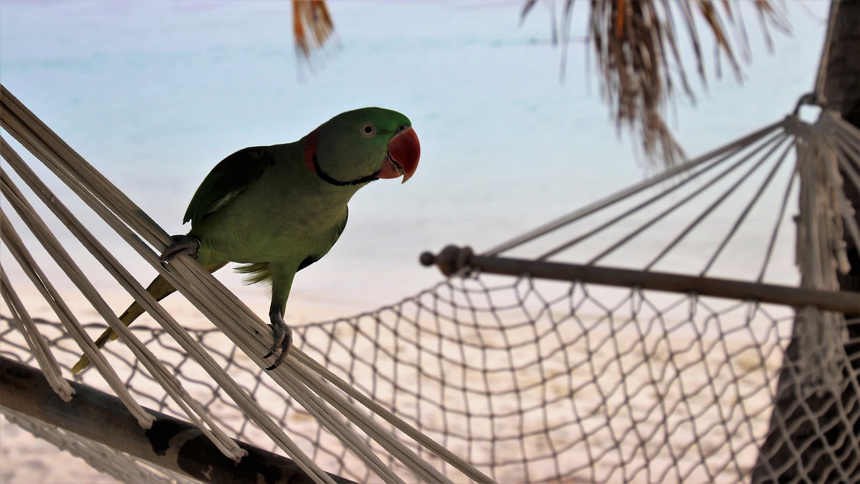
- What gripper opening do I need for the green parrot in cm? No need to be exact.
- 8 centimeters or so.
